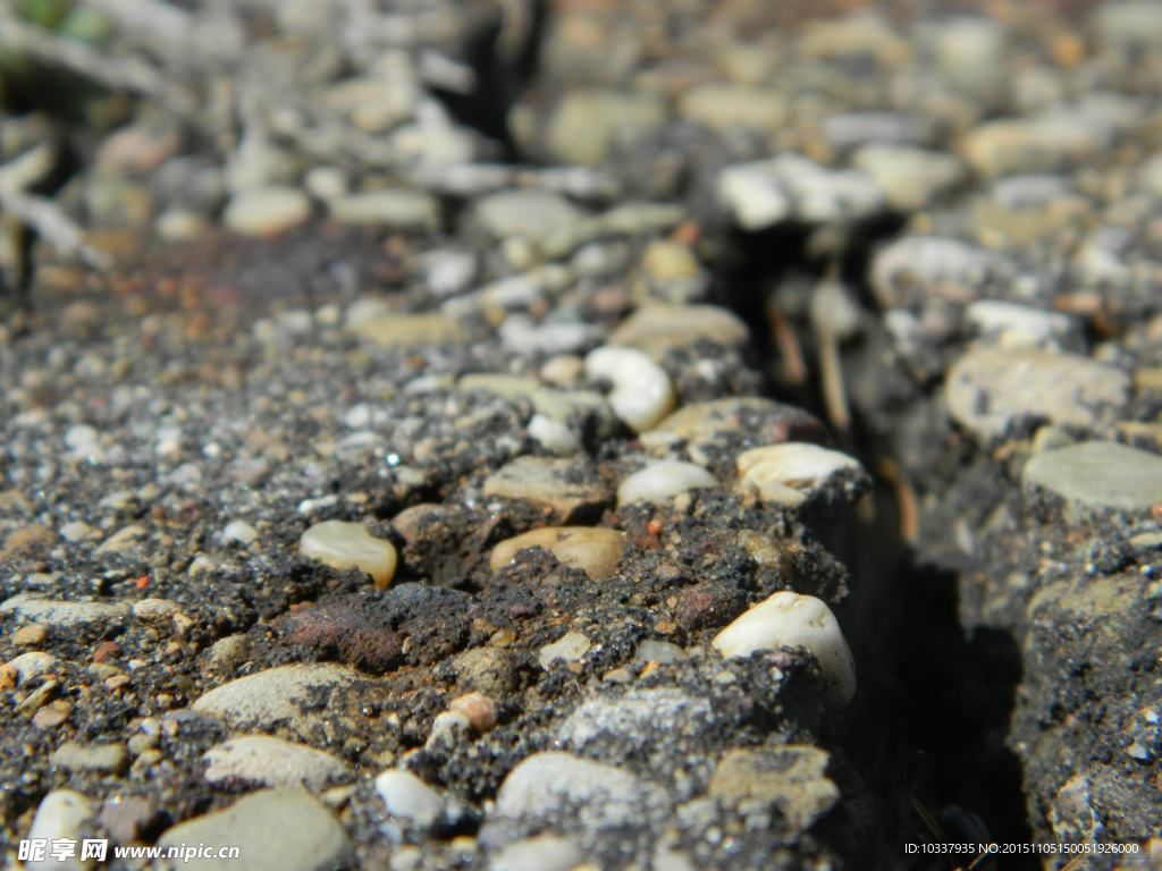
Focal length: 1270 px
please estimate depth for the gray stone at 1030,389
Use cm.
16.6 cm.
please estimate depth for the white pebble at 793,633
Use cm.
12.4 cm.
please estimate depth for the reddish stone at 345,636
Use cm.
12.9 cm.
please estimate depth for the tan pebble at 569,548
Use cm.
13.8 cm.
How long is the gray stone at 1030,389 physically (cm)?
2.4 cm.
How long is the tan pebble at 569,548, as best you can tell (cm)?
1.4 cm.
